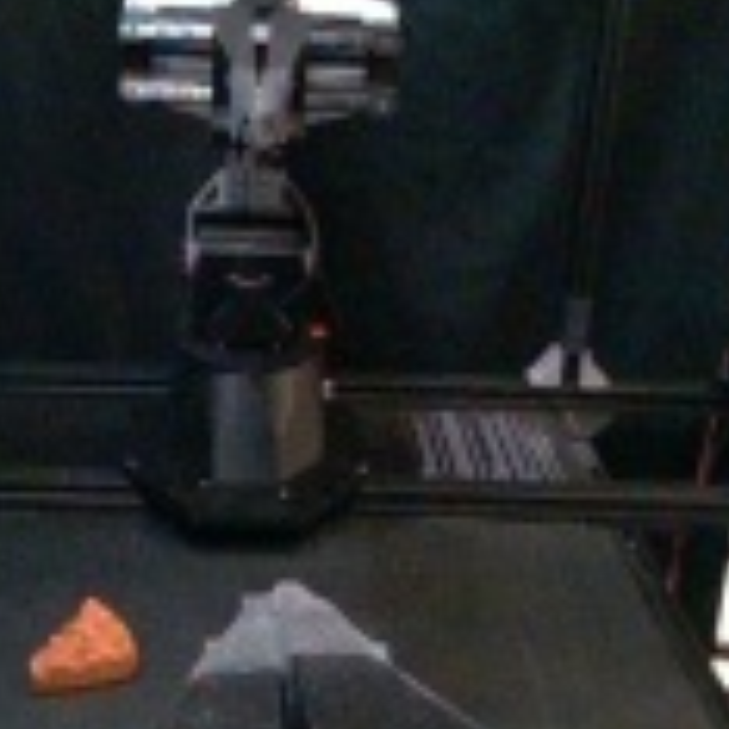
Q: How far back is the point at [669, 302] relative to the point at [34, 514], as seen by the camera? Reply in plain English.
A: The point at [669, 302] sits deeper in the scene than the point at [34, 514], by 29.7 cm.
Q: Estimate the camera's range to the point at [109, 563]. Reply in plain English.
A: The depth at the point at [109, 563] is 78.1 cm.
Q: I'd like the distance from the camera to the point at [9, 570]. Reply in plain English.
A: From where the picture was taken, the point at [9, 570] is about 77.3 cm away.
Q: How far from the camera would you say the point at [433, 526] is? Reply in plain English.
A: The distance from the camera to the point at [433, 526] is 88.6 cm.
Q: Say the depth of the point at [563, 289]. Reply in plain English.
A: The point at [563, 289] sits 112.9 cm from the camera.
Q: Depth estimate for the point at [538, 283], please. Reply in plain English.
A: The depth at the point at [538, 283] is 112.5 cm.
